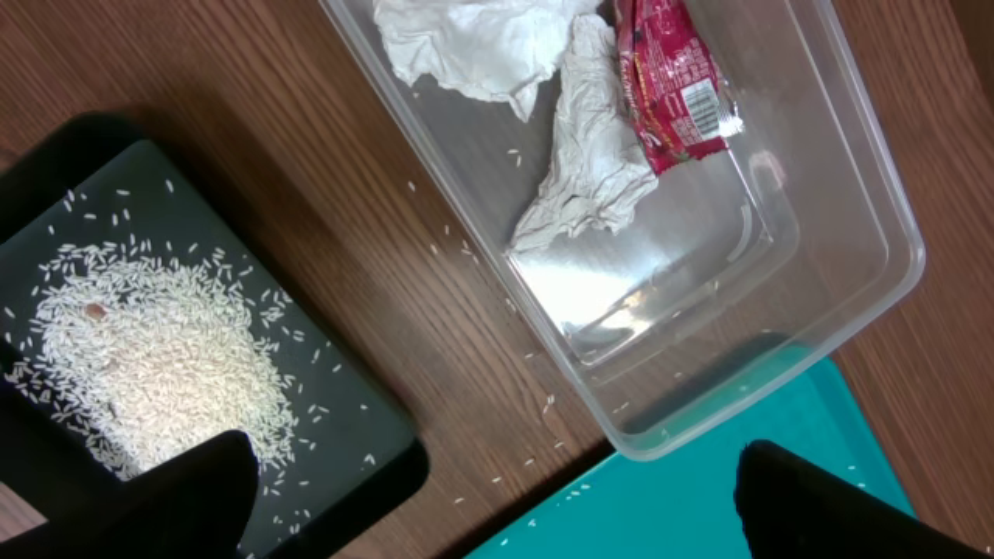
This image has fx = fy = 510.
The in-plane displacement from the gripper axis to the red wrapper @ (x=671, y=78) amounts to 3.8 inches right and 2.0 inches up.
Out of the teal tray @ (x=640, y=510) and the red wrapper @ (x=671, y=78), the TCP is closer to the red wrapper.
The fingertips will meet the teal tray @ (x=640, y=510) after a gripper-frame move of 4.2 inches right, 9.7 inches down and 7.5 inches forward.
